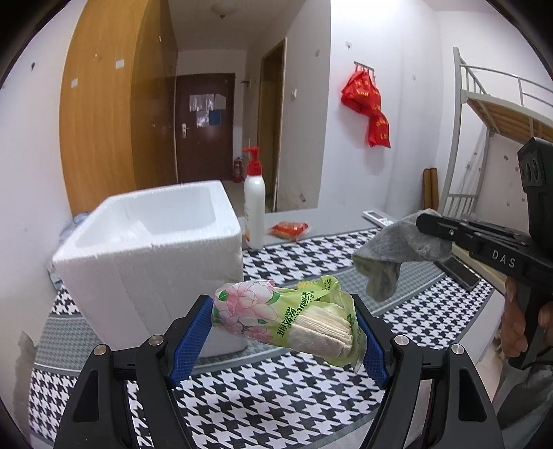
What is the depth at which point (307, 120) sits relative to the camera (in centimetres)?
145.9

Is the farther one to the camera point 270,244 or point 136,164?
point 136,164

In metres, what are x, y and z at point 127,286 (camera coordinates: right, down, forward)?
(-0.121, 0.038, 0.138)

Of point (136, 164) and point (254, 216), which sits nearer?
point (254, 216)

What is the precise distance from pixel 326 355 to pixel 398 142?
1991 mm

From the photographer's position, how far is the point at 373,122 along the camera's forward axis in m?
1.295

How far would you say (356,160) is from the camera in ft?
4.803

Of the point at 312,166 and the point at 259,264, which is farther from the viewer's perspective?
the point at 312,166

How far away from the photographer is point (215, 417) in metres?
0.153

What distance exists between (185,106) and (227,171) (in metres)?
1.473

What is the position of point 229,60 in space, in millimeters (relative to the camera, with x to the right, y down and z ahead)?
(-844, -3119, 2630)

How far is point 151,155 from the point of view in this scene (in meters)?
1.518

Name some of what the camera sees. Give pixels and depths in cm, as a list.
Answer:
- white foam box (149, 255): 13.4 cm
- grey cloth (394, 249): 19.7 cm
- green flowered tissue pack (249, 307): 9.8 cm

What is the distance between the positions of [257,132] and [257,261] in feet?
8.660

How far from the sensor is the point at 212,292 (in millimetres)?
171

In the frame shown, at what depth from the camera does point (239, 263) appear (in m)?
0.170

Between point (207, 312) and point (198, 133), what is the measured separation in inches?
149.73

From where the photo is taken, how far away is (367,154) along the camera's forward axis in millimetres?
1468
